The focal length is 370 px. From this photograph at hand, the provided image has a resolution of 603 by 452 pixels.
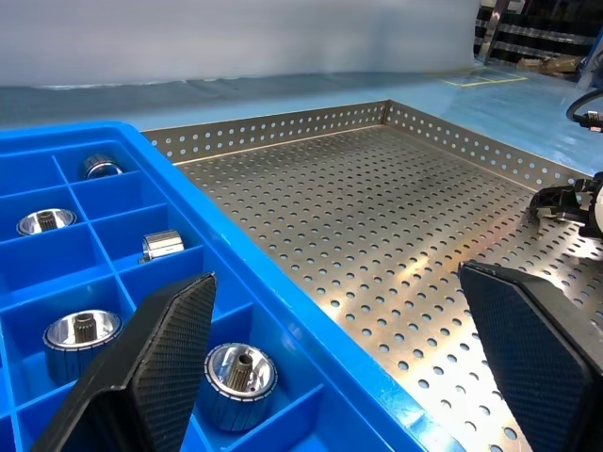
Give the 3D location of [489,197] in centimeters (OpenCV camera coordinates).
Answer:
(22.0, -4.0, 43.8)

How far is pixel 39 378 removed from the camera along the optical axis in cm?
18.1

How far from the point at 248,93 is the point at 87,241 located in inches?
18.00

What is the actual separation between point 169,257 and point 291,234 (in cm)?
13.1

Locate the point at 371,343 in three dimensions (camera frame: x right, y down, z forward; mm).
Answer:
(43, 71, 235)

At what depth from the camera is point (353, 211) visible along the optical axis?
0.371m

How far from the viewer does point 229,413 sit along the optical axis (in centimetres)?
16.6

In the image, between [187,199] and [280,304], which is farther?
[187,199]

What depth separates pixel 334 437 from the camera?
15.8 centimetres

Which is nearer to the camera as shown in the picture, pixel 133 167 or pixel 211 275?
pixel 211 275

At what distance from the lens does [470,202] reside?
1.382ft

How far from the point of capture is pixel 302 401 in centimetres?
14.9

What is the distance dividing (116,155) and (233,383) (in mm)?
236

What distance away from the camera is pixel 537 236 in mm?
373

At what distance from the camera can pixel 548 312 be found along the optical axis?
0.070 meters

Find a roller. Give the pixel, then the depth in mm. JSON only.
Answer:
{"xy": [240, 376], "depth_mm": 169}

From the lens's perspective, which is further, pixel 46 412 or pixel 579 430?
pixel 46 412

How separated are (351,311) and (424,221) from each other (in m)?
0.161
